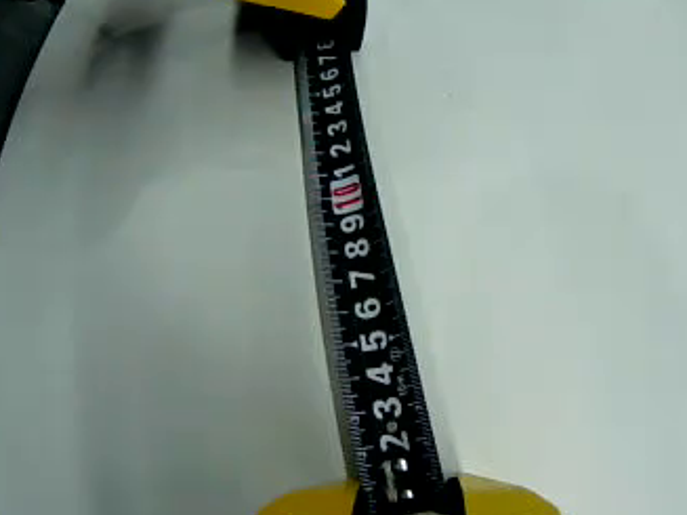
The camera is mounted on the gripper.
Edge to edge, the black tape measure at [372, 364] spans 2.5 cm.
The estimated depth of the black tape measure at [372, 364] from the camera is 12.4 cm.
